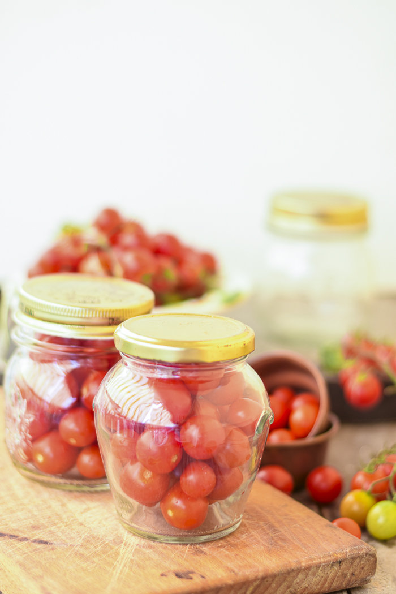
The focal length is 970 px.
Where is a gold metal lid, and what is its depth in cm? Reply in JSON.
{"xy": [184, 337], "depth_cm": 48.5}
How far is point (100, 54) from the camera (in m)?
1.007
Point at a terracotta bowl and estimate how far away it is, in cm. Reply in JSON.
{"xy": [295, 379], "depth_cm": 65.7}
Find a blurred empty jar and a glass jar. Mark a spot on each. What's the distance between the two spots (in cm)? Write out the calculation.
Blurred empty jar: at (314, 268), depth ~ 84.6 cm
Glass jar: at (181, 425), depth ~ 48.6 cm
Difference in the image plane ~ 14.1 cm
Depth difference = 84.6 - 48.6 = 36.0 cm
Straight-line distance = sqrt(difference in the image plane**2 + depth difference**2) = sqrt(14.1**2 + 36.0**2) = 38.7 cm
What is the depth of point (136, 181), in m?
1.044
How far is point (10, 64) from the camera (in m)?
0.998
